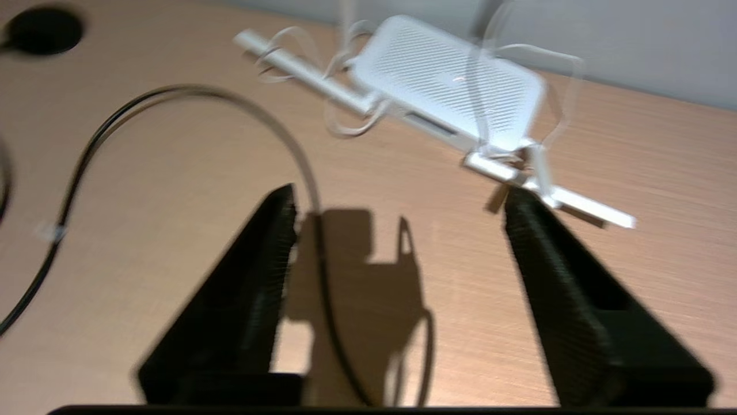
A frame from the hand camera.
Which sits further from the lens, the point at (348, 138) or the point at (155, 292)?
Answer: The point at (348, 138)
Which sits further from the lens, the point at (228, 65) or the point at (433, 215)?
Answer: The point at (228, 65)
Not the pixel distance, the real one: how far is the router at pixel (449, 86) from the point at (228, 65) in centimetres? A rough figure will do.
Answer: 27 cm
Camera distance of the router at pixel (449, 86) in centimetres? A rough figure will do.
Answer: 40 cm
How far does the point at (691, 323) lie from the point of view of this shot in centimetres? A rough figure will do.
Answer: 35 cm
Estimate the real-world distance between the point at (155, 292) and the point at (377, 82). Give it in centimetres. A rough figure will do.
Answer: 30 cm
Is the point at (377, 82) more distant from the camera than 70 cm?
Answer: No
